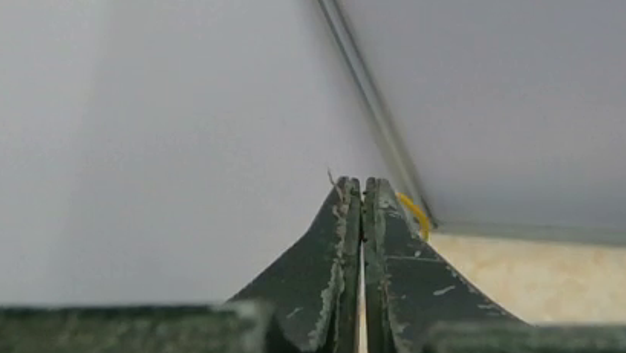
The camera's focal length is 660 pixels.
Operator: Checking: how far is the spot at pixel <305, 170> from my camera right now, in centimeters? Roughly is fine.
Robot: The spot at pixel <305, 170> sits about 103 centimeters away.
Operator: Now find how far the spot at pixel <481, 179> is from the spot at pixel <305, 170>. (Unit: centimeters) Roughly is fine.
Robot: ~31 centimeters
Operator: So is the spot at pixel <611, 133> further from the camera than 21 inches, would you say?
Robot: yes
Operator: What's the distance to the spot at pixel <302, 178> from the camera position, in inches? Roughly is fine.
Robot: I'd say 40 inches.
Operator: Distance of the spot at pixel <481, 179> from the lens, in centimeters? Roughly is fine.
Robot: That's 111 centimeters.
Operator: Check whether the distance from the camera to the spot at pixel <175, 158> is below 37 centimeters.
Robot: no
